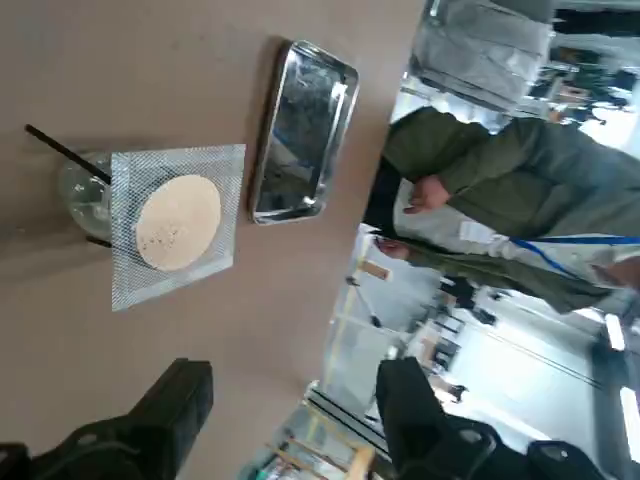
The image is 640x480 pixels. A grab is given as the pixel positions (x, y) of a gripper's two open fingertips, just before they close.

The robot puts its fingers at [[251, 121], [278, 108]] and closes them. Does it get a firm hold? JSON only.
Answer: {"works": false, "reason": "off_balance"}

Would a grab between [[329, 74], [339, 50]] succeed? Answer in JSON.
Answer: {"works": true}

